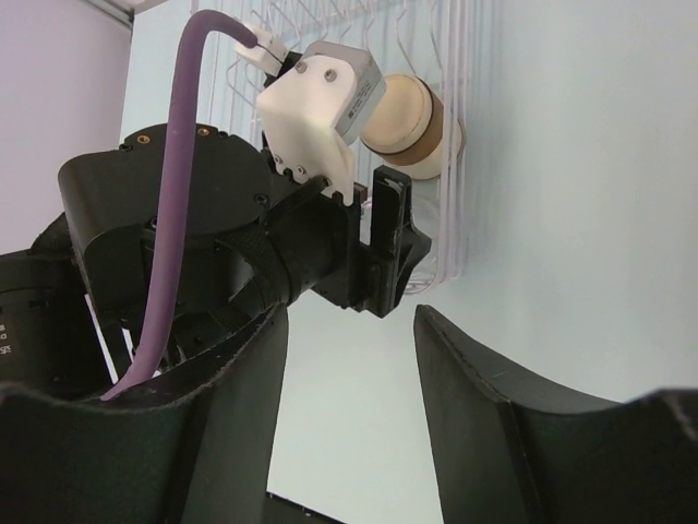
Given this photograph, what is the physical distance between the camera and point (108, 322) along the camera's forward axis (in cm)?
17.2

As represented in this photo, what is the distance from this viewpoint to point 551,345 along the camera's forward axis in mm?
358

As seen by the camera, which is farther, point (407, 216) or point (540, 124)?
point (540, 124)

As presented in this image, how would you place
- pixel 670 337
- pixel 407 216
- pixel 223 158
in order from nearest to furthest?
pixel 223 158, pixel 407 216, pixel 670 337

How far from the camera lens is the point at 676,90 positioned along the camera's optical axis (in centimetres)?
32.8

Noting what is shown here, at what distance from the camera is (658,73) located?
0.335 m

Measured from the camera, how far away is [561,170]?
367 millimetres

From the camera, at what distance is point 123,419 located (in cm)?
4.5

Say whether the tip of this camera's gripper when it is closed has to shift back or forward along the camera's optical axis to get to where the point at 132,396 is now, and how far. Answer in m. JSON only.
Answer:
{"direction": "back", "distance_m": 0.078}

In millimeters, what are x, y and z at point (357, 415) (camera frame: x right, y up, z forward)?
(3, -159, 449)

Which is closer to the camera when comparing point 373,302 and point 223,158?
point 223,158

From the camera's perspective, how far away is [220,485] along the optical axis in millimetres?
76

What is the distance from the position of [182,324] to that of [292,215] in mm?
82

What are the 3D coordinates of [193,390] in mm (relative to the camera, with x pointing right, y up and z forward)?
(-29, -23, 77)

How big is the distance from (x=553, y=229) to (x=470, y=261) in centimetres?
7.7

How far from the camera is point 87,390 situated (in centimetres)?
17.7

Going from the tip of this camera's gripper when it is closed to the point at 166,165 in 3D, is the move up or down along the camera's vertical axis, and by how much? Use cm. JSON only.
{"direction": "up", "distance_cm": 4.8}

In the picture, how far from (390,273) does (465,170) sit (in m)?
0.197

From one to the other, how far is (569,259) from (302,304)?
0.286 metres

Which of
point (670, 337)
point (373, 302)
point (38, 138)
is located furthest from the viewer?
point (38, 138)

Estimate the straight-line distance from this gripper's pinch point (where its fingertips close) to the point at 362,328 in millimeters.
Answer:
311

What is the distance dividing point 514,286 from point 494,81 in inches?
7.73

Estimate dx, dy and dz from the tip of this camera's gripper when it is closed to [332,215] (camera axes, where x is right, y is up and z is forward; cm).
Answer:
(-1.1, 4.5, 9.2)

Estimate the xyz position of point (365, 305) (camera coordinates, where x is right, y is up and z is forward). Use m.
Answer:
(0.008, -0.027, 0.284)

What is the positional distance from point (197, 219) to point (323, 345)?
1.154ft

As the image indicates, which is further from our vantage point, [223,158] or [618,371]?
[618,371]

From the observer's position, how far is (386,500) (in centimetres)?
42.3
